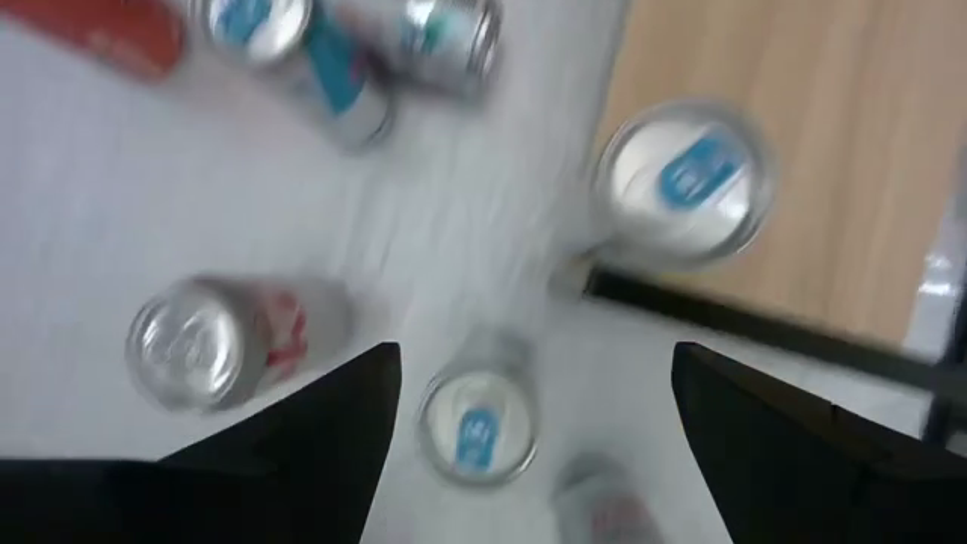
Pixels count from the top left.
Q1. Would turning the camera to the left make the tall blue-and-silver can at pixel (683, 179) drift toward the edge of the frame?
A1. Yes

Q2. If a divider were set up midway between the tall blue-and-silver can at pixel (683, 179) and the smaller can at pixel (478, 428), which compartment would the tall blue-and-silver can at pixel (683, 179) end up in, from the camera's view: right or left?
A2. Right

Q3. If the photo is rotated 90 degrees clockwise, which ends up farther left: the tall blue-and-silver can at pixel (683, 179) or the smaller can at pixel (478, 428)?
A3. The smaller can

